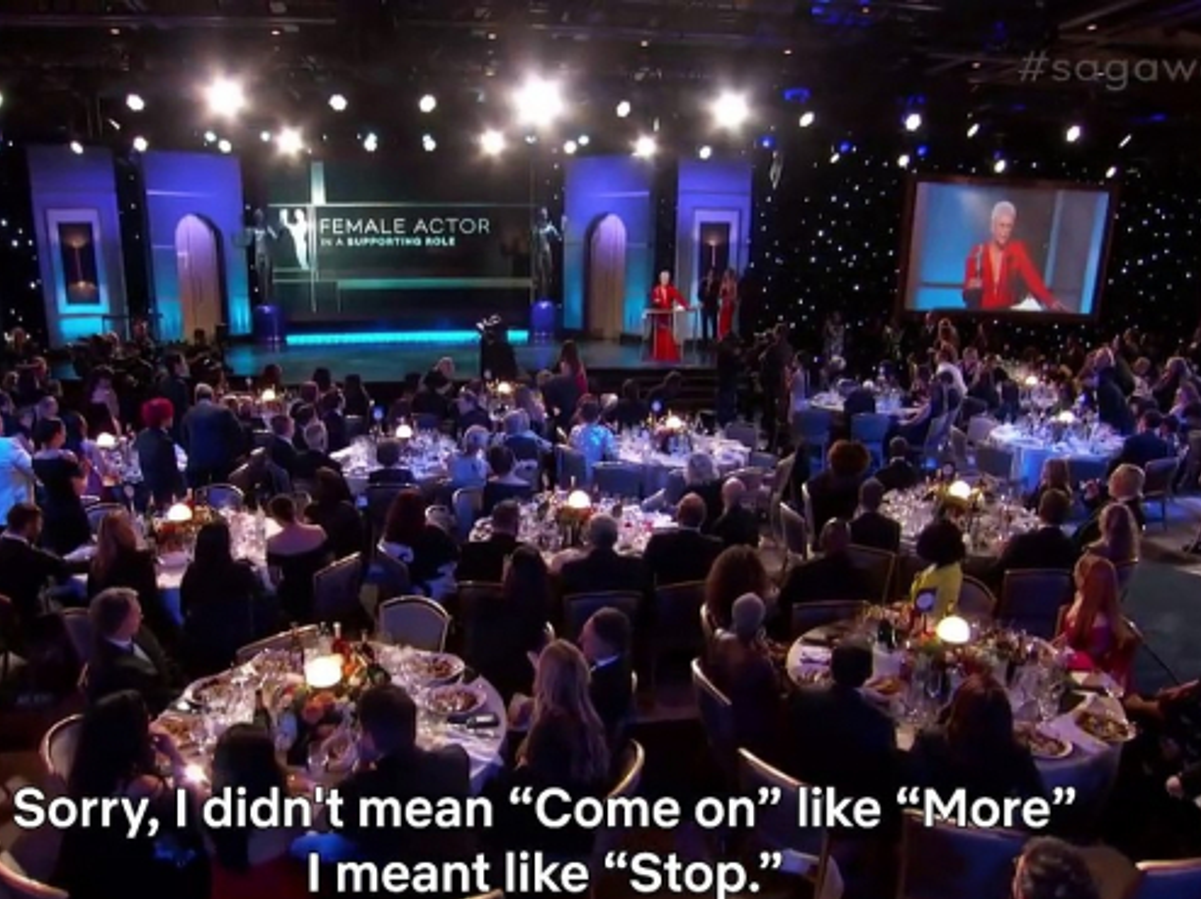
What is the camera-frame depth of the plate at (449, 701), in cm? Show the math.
Opposite edges: (423, 705), (483, 698)
True size across the view ≈ 26.1 cm
Size in pixels = sqrt((483 - 423)^2 + (705 - 698)^2) = 60 px
Focal length ≈ 1010 px
Distance from the camera = focal length * true size / size in pixels = 1010 * 26.1 / 60 = 439.4 cm
